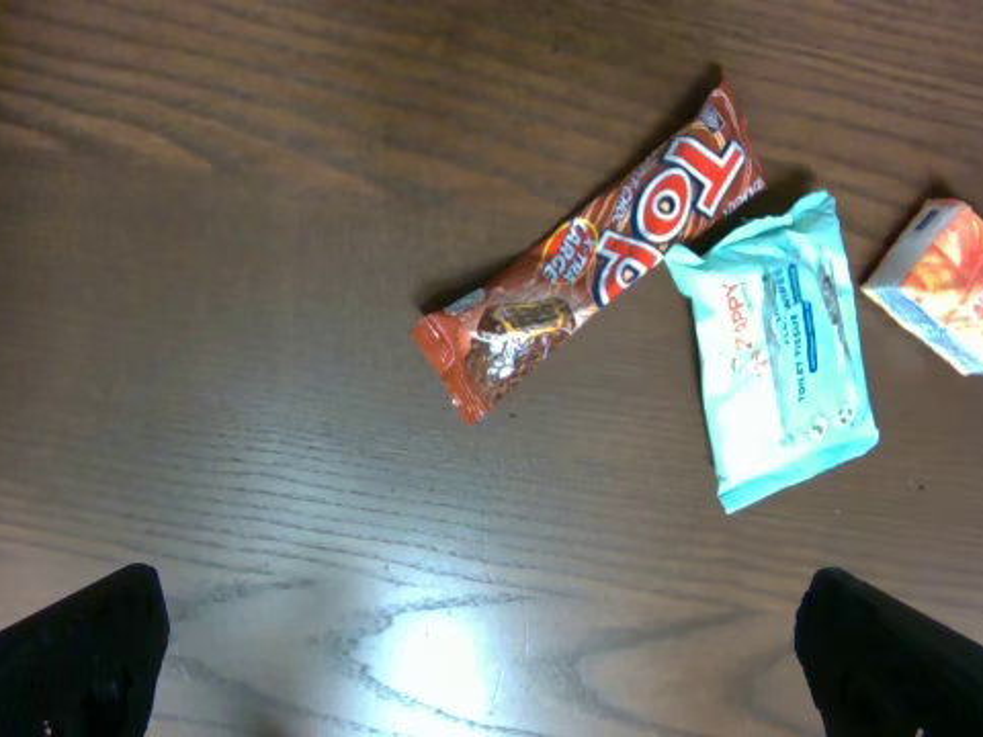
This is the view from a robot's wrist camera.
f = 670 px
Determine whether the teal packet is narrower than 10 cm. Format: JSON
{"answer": true}

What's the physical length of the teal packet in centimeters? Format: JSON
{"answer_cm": 11.9}

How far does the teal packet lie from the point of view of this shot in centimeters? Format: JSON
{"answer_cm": 27.9}

